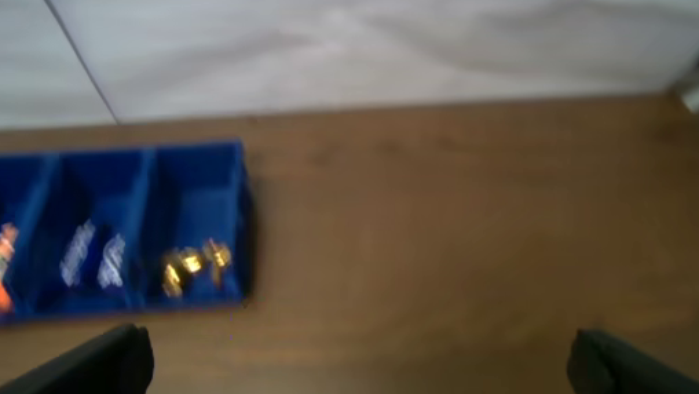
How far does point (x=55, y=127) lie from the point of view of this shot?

about 0.620 metres

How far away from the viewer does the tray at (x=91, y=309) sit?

about 0.443 metres

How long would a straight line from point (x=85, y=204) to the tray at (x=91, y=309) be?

about 0.134 metres

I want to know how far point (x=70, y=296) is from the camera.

about 0.457 metres

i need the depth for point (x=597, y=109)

about 0.645 metres

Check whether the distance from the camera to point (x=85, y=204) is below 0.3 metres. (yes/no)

no

